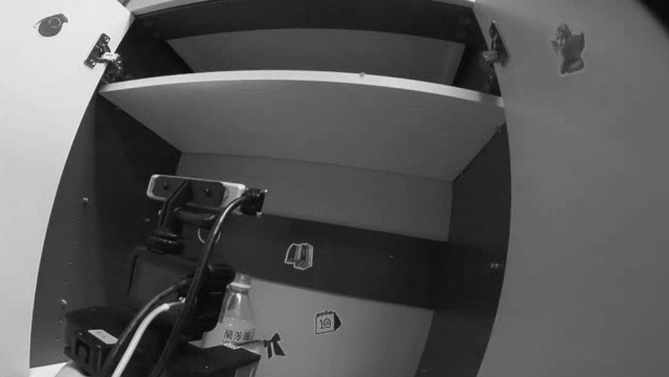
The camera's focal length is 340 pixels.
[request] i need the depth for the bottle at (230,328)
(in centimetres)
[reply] 33.5
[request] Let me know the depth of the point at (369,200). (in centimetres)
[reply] 52.7
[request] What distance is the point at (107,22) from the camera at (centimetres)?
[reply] 31.7
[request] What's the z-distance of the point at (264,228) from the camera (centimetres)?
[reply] 52.0
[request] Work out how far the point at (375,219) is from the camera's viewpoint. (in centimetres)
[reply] 51.7
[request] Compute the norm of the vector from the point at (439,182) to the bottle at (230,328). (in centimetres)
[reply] 39.6
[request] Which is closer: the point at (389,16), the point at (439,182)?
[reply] point at (389,16)
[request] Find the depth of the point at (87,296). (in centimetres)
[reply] 33.9
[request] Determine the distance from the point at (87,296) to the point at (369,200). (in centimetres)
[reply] 45.2
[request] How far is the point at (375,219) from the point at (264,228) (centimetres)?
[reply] 17.7
